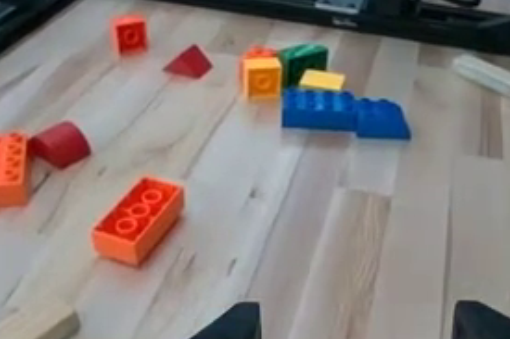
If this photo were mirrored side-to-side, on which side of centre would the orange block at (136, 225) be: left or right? right
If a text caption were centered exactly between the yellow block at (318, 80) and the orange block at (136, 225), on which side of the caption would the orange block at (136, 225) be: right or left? left
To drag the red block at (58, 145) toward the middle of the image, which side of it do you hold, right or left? right
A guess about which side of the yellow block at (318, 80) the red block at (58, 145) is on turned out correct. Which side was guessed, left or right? left
